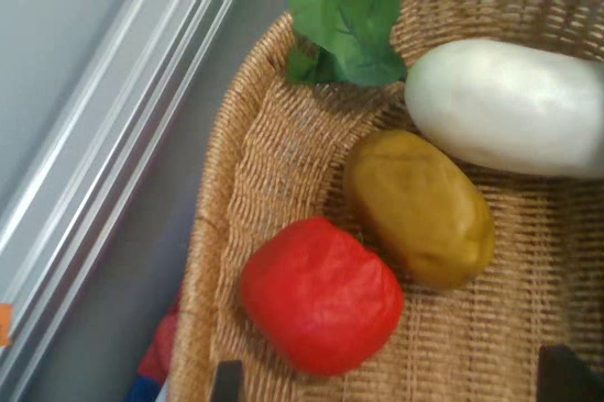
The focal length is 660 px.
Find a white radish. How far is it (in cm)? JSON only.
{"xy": [513, 107], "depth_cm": 31.2}
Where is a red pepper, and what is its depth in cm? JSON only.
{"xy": [320, 294], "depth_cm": 29.5}
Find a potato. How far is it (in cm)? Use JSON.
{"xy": [419, 208], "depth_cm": 30.7}
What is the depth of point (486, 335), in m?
0.342
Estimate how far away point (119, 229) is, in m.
0.543
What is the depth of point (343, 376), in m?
0.342
